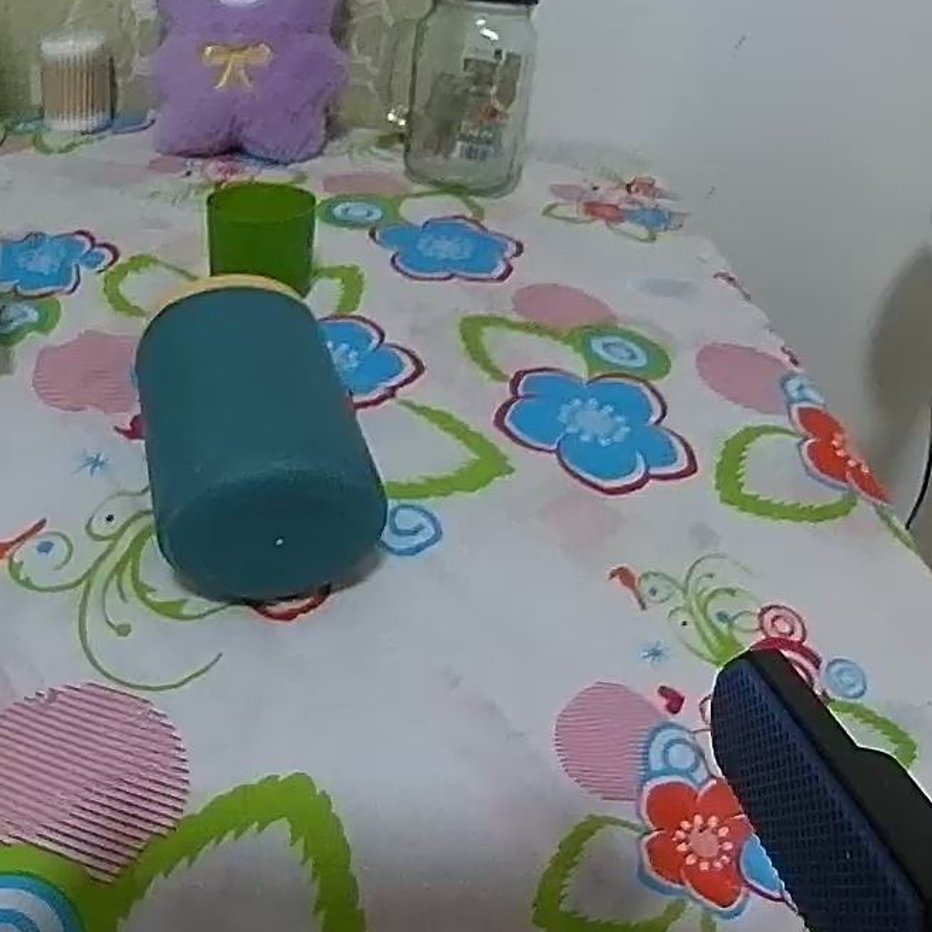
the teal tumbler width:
61 millimetres
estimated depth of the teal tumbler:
230 millimetres
